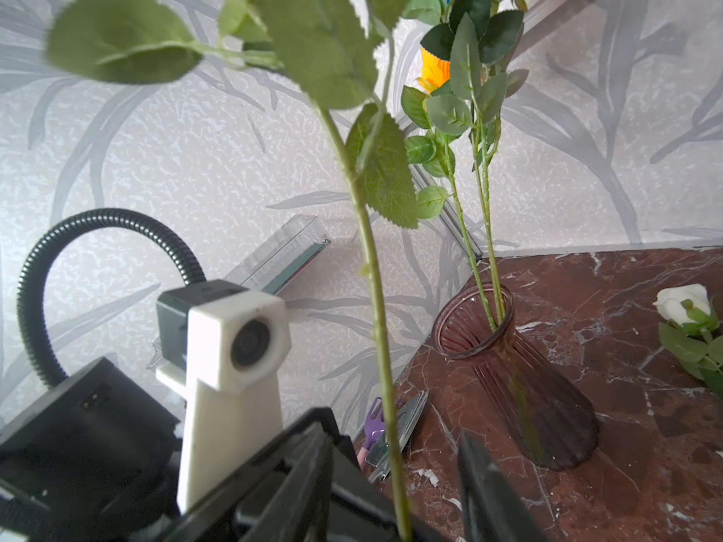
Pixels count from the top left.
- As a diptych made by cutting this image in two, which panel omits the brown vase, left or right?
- Left
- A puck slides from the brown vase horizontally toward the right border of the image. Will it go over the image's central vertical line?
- No
